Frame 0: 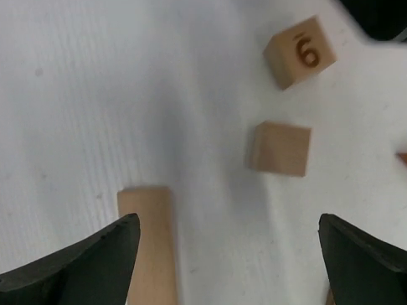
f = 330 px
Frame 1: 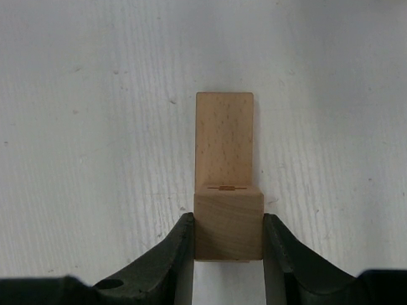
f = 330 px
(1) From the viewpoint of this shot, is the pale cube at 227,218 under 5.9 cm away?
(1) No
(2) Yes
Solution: 1
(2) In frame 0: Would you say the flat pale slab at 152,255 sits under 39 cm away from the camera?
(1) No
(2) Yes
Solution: 2
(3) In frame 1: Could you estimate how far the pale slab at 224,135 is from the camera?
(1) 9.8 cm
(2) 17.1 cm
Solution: 2
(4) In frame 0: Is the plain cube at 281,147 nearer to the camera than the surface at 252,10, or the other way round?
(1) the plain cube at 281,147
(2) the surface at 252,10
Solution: 1
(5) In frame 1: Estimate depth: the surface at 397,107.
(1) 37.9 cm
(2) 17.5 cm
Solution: 2
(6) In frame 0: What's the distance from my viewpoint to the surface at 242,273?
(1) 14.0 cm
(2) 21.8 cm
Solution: 2
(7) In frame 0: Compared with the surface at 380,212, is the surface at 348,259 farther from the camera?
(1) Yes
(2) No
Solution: 2
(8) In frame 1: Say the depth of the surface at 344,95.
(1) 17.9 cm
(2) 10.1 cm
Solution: 1
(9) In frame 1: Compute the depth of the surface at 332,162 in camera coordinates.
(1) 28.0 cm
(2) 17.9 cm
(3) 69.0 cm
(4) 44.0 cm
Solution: 2
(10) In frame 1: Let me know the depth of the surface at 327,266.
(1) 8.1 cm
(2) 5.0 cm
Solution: 1
